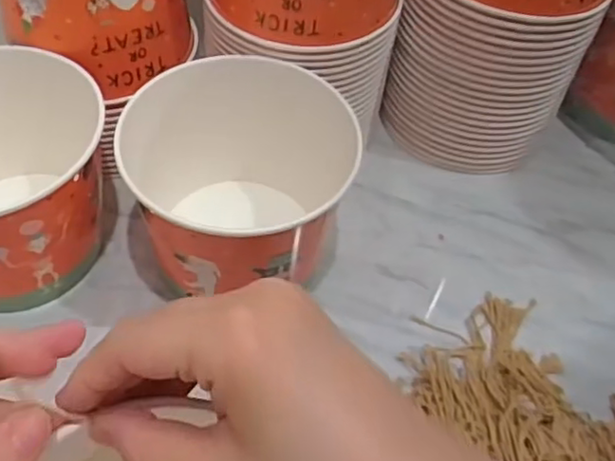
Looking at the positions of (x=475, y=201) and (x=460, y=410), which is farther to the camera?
(x=475, y=201)

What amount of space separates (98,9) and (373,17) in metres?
0.205

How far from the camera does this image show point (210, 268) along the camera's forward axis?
1.431 ft

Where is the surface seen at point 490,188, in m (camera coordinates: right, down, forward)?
(0.165, -0.042, 0.601)

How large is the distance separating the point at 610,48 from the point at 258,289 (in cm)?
48.0

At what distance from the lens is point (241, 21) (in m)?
0.470

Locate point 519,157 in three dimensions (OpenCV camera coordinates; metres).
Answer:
(0.195, -0.070, 0.608)

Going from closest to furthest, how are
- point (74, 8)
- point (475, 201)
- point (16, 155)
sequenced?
point (74, 8), point (16, 155), point (475, 201)

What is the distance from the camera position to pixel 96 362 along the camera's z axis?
0.237 meters

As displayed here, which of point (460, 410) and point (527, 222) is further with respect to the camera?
point (527, 222)

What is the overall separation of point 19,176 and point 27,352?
1.084ft

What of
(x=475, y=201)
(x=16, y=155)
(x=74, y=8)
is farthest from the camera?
(x=475, y=201)

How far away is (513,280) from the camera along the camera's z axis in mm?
539

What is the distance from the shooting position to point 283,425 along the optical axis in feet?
0.697

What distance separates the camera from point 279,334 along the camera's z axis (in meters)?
0.217

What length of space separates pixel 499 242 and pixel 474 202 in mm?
45

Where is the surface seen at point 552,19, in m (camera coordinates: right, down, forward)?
(0.183, -0.160, 0.478)

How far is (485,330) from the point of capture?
515mm

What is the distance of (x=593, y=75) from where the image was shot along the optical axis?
59.6cm

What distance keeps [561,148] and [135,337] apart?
0.515 meters

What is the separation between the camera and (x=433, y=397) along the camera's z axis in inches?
17.97

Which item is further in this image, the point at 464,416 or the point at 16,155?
the point at 16,155

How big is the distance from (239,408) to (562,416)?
315 mm
